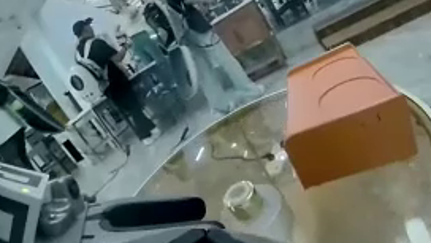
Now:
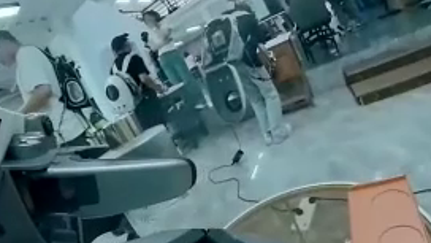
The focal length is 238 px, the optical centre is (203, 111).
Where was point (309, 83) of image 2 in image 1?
[281, 45]
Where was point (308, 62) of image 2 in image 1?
[278, 26]
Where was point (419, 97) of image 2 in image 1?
[390, 39]
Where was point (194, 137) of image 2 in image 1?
[171, 115]
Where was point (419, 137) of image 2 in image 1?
[393, 71]
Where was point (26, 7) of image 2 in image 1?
out of view
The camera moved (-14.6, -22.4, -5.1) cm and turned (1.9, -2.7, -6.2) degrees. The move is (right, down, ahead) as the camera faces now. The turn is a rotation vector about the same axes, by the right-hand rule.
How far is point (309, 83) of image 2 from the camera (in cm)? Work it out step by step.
Match in image 1: (281, 45)
Lens distortion: too large to triangulate
Depth ≈ 257.7 cm
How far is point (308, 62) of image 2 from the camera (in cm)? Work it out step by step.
Match in image 1: (278, 26)
Lens distortion: too large to triangulate
Depth ≈ 285.2 cm
